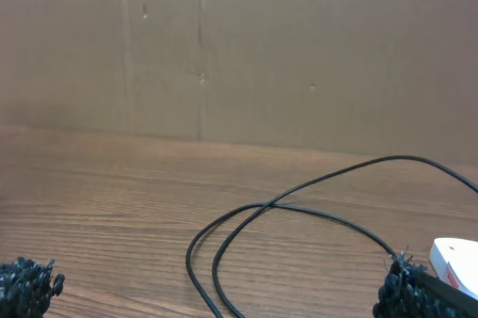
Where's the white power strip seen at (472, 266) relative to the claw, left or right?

right

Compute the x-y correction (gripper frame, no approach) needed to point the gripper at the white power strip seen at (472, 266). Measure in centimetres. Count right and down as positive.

[21.2, 13.7]

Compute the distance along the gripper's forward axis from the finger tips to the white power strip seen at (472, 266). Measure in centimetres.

15.2

